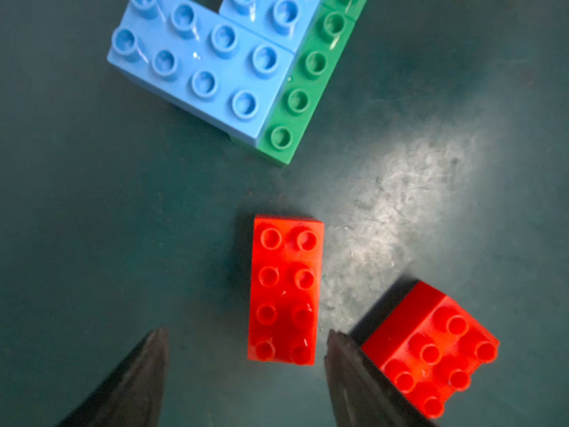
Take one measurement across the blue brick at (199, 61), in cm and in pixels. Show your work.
Real size ≈ 6.1 cm
Opposite edges: (121, 20), (273, 100)
Size in the image = √((273 − 121)² + (100 − 20)²) = 172 px
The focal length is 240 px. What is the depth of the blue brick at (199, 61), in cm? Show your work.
Distance from the camera = focal length × real size ÷ size in the image = 240 × 6.1 ÷ 172 = 8.5 cm
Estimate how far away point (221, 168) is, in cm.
12.7
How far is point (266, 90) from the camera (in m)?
0.085
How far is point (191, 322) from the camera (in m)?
0.132
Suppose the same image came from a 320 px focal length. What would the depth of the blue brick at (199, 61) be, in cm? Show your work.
Distance from the camera = focal length × real size ÷ size in the image = 320 × 6.1 ÷ 172 = 11.3 cm
